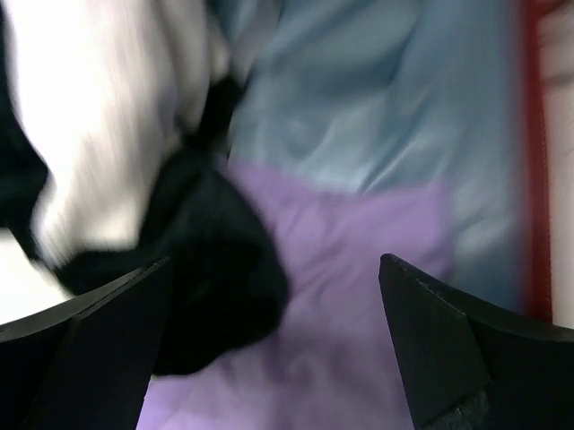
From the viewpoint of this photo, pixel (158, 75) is 14 cm away.
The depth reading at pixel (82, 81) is 13 cm.
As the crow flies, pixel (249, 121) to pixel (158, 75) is 9 cm.
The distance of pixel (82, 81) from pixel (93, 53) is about 1 cm.
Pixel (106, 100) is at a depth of 13 cm.
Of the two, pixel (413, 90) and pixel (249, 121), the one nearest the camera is pixel (413, 90).
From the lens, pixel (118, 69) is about 13 cm away.
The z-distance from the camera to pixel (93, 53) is 13 cm.
